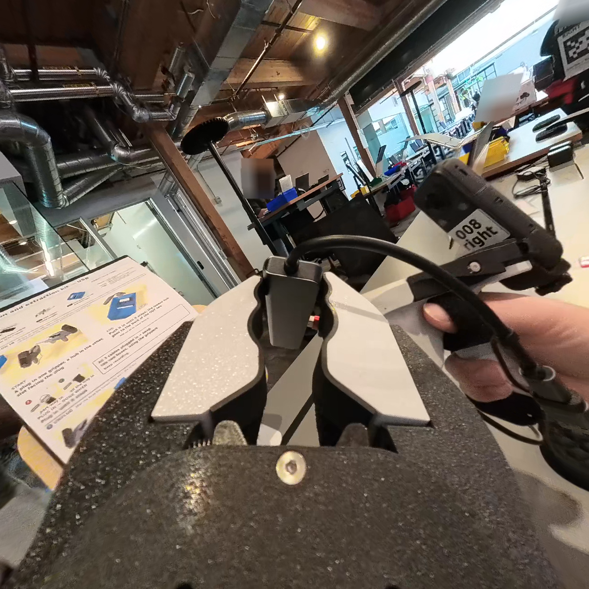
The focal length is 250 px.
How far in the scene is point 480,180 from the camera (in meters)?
0.192

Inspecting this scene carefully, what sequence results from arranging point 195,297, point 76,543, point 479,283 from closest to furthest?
point 76,543, point 479,283, point 195,297

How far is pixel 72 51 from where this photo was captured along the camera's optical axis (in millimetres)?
2367

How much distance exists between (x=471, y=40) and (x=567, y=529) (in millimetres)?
7058

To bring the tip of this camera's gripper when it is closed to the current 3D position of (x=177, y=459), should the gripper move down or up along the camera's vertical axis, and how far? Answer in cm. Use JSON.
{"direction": "down", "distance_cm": 4.2}

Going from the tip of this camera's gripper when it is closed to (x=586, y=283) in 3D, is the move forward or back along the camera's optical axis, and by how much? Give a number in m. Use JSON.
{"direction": "forward", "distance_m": 0.345}

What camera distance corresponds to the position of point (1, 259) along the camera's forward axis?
12.982 ft

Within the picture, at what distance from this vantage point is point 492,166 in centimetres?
151.1

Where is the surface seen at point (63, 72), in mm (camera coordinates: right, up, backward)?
(-1971, 1890, -2108)

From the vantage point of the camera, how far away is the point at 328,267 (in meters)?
3.680

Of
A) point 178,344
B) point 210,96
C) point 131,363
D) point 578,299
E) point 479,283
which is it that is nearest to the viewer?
point 178,344

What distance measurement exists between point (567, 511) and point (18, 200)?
3404 millimetres

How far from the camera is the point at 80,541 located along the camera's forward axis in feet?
0.132

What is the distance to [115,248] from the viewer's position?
472.2 cm

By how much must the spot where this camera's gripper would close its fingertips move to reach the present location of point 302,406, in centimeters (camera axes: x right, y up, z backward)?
(1.9, -27.8, -45.1)

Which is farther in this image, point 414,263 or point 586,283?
point 586,283

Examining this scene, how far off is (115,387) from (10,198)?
2.951 metres

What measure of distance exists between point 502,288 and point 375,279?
0.629 meters

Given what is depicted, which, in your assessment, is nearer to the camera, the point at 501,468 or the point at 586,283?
the point at 501,468

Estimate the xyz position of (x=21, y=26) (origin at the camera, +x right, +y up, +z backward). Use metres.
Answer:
(-2.254, 2.210, -2.039)

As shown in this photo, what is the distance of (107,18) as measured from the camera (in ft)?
7.091

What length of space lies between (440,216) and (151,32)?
10.250ft

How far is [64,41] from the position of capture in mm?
2309

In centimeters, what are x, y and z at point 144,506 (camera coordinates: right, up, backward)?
(-2.7, -3.7, -4.4)

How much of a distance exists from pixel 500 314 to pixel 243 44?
3.255 m

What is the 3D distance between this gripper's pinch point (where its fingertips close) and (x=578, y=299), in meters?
0.629

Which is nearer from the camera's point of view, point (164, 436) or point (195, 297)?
point (164, 436)
